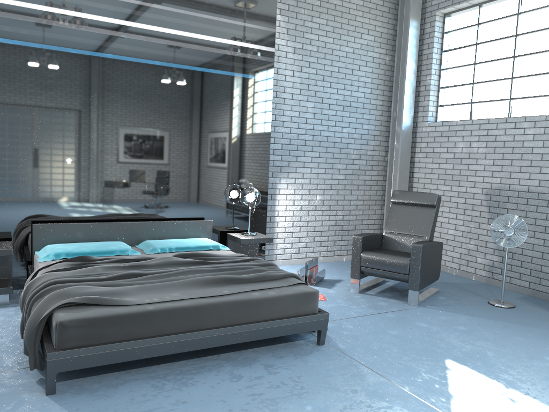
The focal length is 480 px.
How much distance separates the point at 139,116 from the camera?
503 centimetres

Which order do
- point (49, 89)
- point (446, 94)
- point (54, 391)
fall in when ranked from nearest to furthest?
point (54, 391), point (49, 89), point (446, 94)

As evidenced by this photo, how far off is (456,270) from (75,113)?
4924mm

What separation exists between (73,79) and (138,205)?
141 cm

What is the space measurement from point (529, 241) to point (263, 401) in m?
4.02

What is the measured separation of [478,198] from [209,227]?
11.0ft

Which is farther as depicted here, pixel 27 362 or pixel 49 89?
pixel 49 89

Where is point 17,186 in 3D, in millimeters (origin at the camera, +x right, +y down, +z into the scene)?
(-2451, -181, 4533)

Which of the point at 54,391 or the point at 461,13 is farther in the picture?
the point at 461,13

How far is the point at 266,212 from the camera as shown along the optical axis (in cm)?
591

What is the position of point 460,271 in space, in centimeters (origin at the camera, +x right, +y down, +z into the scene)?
(241, 84, 615)

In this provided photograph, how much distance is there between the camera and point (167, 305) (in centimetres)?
303

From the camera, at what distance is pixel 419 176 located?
677 cm

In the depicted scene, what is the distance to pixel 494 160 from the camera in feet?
18.8

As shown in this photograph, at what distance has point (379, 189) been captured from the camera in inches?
275

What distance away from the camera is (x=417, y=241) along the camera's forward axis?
4857mm

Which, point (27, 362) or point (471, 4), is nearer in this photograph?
point (27, 362)

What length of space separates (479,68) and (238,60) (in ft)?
10.3

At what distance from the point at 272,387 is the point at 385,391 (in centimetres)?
69

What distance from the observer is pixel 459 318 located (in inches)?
173

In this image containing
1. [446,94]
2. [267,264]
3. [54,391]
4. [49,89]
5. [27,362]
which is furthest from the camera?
[446,94]

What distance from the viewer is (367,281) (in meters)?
5.65

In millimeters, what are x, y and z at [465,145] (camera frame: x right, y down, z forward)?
(2449, -780, 6093)
